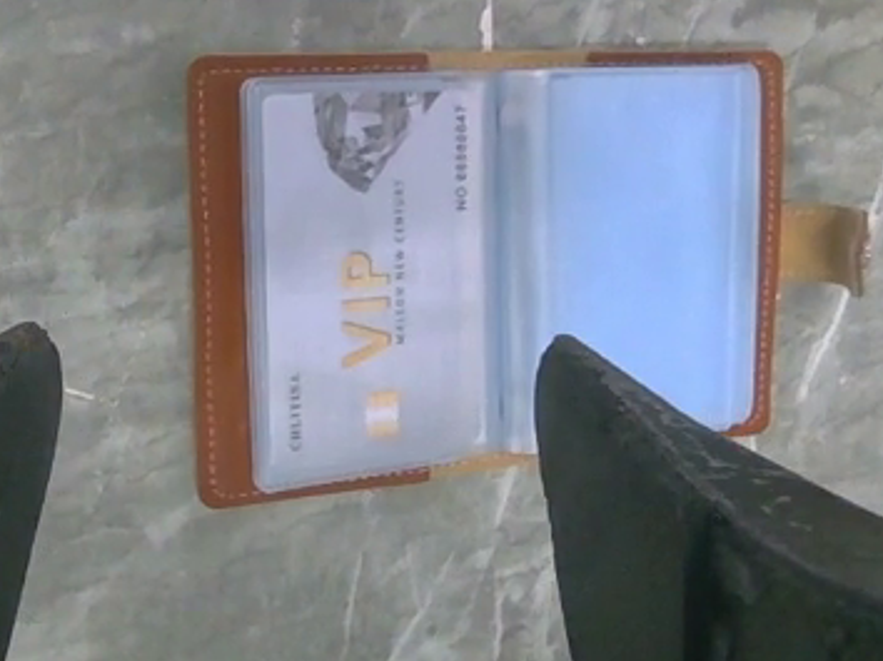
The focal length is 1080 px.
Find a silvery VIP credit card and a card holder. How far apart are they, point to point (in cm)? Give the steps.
Silvery VIP credit card: at (367, 143), depth ≈ 24.6 cm
Card holder: at (462, 205), depth ≈ 25.5 cm
Difference across the image ≈ 2.7 cm
Depth difference = 25.5 − 24.6 = 0.9 cm
Distance = √(difference across the image² + depth difference²) = √(2.7² + 0.9²) = 2.8 cm
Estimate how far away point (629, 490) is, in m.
0.100
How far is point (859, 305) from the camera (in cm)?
30.9
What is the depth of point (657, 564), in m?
0.091
